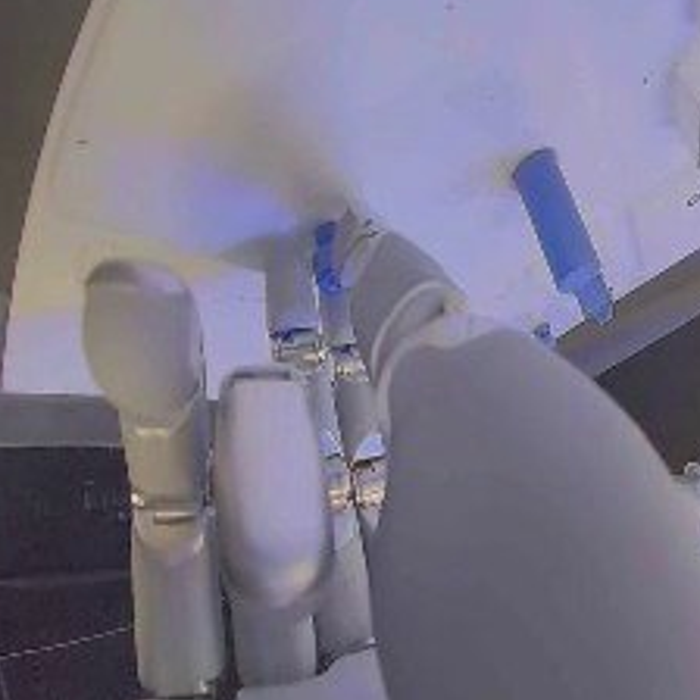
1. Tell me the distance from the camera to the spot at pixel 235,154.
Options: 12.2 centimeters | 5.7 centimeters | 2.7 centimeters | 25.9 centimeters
12.2 centimeters
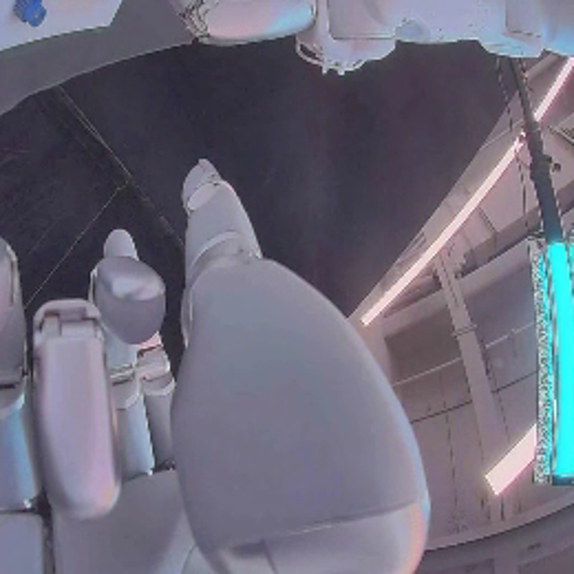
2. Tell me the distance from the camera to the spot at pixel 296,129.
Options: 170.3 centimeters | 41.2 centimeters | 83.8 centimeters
83.8 centimeters
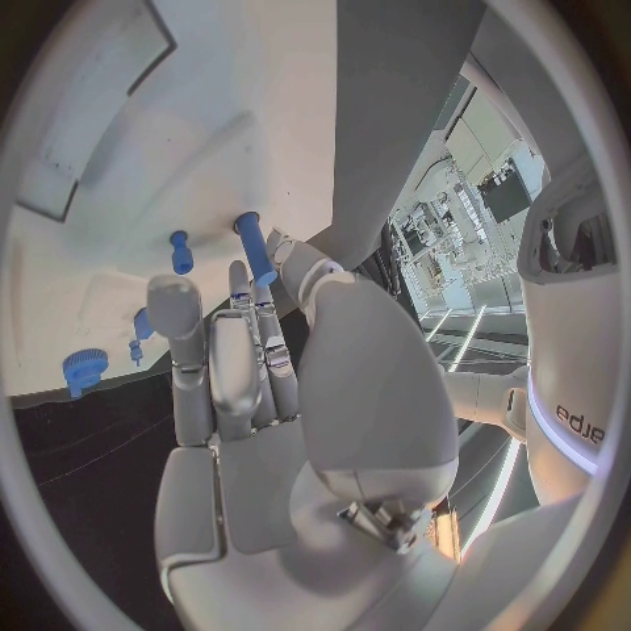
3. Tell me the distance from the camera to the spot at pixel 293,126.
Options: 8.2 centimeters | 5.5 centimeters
8.2 centimeters
